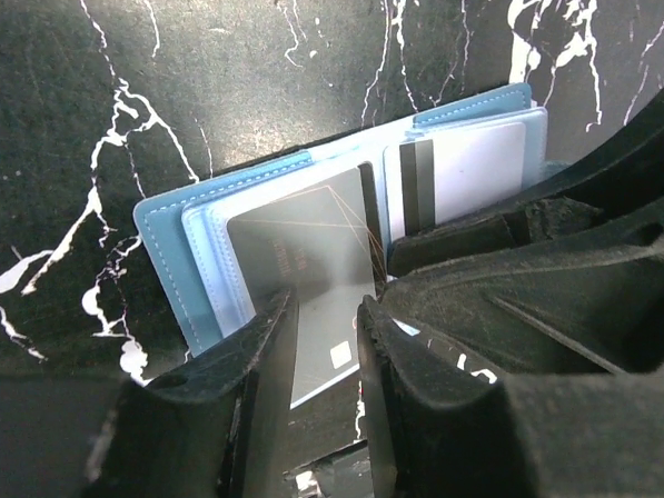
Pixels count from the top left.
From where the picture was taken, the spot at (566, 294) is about 0.132 meters away.
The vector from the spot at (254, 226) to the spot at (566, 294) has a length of 0.099 meters.
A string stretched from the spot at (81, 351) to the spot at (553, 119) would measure 0.212 meters.
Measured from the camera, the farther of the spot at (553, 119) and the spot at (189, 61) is the spot at (553, 119).
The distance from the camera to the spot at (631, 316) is 0.130 meters.
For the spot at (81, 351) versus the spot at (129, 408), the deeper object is the spot at (81, 351).
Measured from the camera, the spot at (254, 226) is 0.138 meters away.
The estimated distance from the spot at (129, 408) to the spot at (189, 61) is 0.107 meters.
